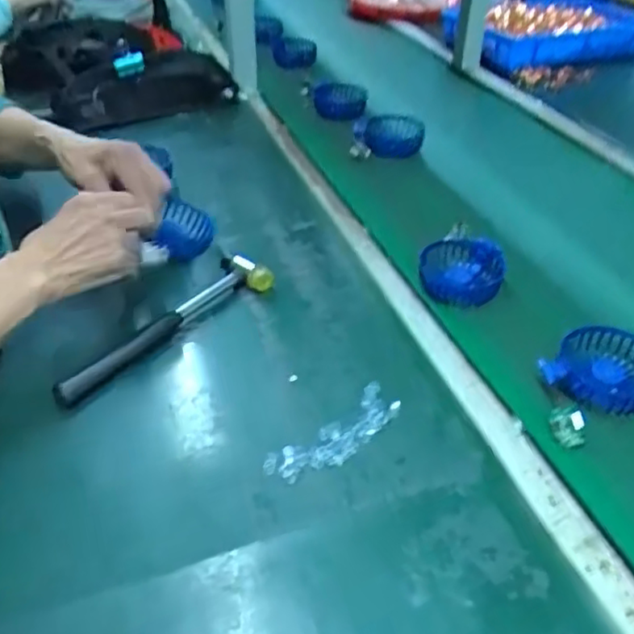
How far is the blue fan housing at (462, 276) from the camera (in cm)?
67.0
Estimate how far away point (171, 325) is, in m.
0.593
